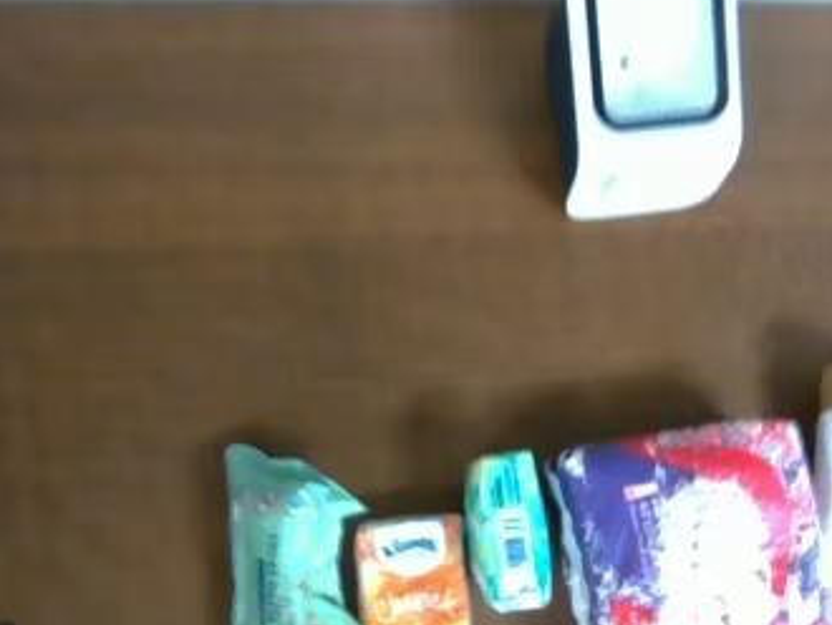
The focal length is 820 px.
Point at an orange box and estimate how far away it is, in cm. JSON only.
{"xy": [407, 550], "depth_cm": 41.1}
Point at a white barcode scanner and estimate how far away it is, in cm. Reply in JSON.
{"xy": [644, 49], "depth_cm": 41.1}
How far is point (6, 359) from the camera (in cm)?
43.3
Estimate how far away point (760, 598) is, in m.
0.389
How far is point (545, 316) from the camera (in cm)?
46.3
